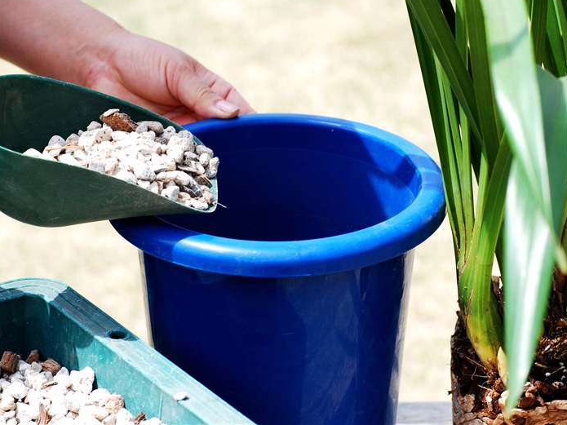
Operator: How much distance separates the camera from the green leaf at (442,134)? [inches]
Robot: 30 inches from the camera.
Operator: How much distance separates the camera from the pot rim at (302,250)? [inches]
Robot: 27 inches from the camera.
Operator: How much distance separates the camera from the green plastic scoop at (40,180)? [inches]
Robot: 28 inches from the camera.
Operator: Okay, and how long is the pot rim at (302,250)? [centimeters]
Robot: I make the pot rim at (302,250) about 21 centimeters.
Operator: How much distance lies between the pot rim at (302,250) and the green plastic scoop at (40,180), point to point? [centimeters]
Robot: That's roughly 18 centimeters.
